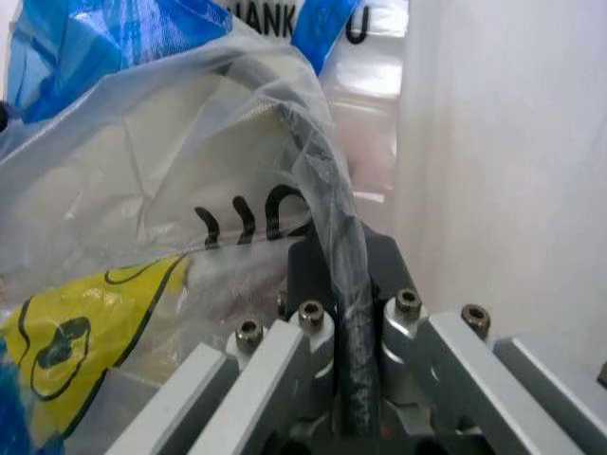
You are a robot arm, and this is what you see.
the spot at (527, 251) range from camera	16.6 inches.
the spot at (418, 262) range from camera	18.6 inches.
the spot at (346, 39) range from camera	13.6 inches.
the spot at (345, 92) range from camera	14.3 inches.
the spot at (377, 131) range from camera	14.5 inches.
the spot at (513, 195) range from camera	15.8 inches.
